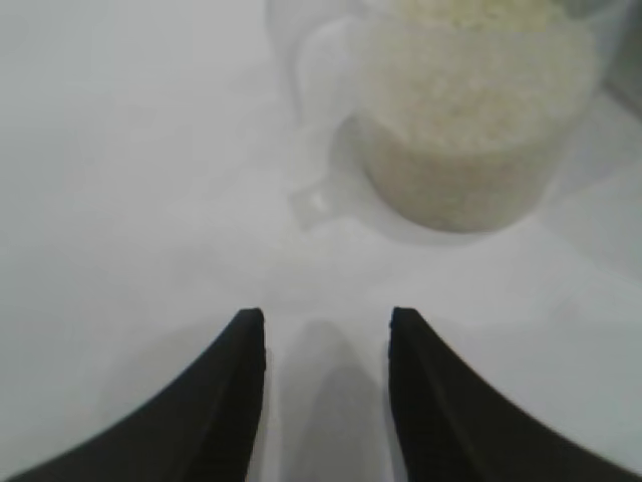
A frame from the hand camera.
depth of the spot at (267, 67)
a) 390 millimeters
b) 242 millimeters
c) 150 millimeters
b)
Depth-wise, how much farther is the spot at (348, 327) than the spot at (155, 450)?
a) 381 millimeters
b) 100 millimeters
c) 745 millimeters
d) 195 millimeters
b)
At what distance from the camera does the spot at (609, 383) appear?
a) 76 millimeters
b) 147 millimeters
b)
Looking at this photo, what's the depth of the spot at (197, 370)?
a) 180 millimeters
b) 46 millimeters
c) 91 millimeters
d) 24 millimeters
c)
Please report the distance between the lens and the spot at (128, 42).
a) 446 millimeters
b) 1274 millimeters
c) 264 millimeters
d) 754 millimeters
c)
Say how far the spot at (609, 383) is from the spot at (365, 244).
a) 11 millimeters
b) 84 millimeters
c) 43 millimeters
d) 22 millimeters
b)
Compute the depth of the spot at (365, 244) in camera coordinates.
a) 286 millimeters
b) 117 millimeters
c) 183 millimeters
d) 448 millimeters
c)
